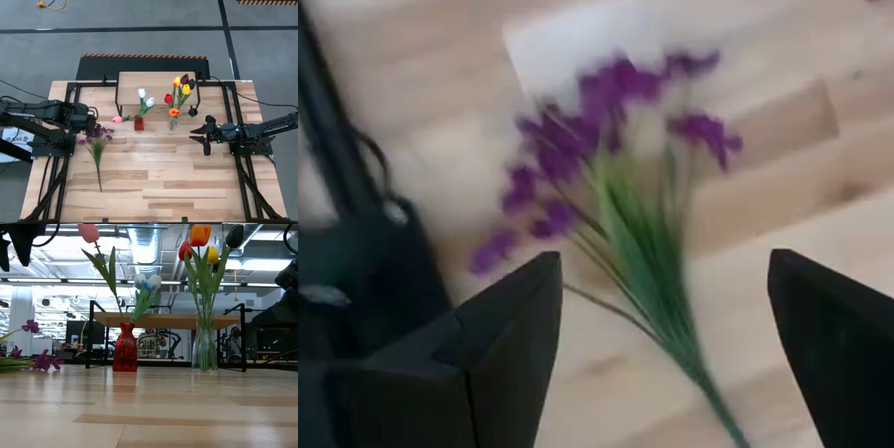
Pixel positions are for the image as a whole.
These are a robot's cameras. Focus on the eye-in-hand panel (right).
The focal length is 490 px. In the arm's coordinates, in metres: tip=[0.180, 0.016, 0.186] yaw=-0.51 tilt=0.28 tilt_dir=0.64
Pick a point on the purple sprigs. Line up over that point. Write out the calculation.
Purple sprigs: pixel (616, 182)
Spot straight below the gripper: (606, 188)
Offset right in the picture ≈ 0.006 m
Offset up in the picture ≈ 0.005 m
Picture right, in the arm's axes = (cos(yaw), sin(yaw)) = (cos(-0.51), sin(-0.51)) = (0.873, -0.488)
Picture up, in the arm's axes = (-sin(yaw), cos(yaw)) = (0.488, 0.873)
Move = offset right × picture right + offset up × picture up = 0.006 × (0.873, -0.488) + 0.005 × (0.488, 0.873) = (0.008, 0.001) m
Goal = tip + move = (0.180, 0.016) + (0.008, 0.001) = (0.188, 0.017) m
Distance to move = √(0.008² + 0.001²) = 0.008 m
Lined up to begin with (within 0.02 m)? 0.008 < 0.02, so yes
